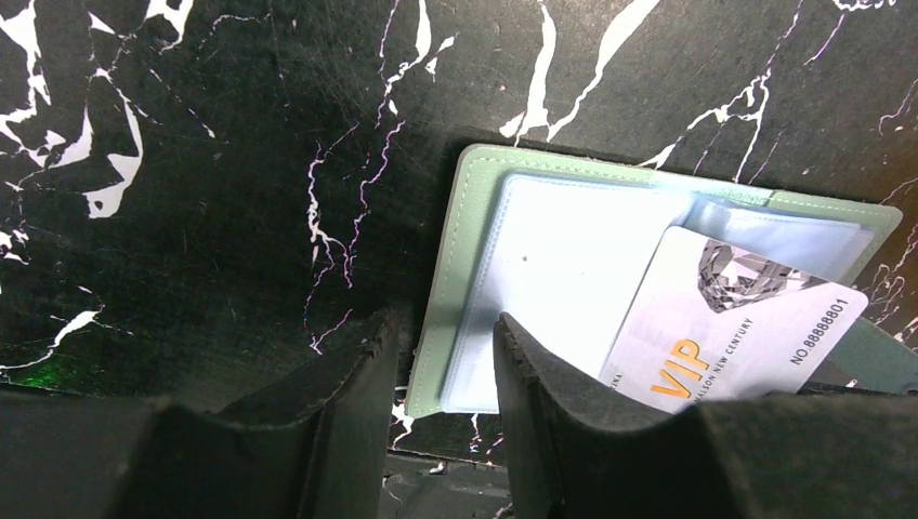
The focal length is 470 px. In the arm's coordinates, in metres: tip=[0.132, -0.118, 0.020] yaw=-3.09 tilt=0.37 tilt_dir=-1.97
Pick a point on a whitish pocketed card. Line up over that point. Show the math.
Whitish pocketed card: pixel (737, 321)
Where the gripper would land: (440, 310)
Error right in the image ~ 0.090 m
Error up in the image ~ 0.002 m
Image right, in the arm's axes = (cos(yaw), sin(yaw)) = (cos(-3.09), sin(-3.09)) = (-0.999, -0.052)
Image up, in the arm's axes = (-sin(yaw), cos(yaw)) = (0.052, -0.999)
Move = error right * image right + error up * image up = 0.090 * (-0.999, -0.052) + 0.002 * (0.052, -0.999) = (-0.090, -0.007) m
Goal = tip + move = (0.132, -0.118) + (-0.090, -0.007) = (0.042, -0.125) m
Length of the move = sqrt((-0.090)**2 + (-0.007)**2) = 0.090 m
Already lined up (within 0.02 m)? 0.090 >= 0.02, so no
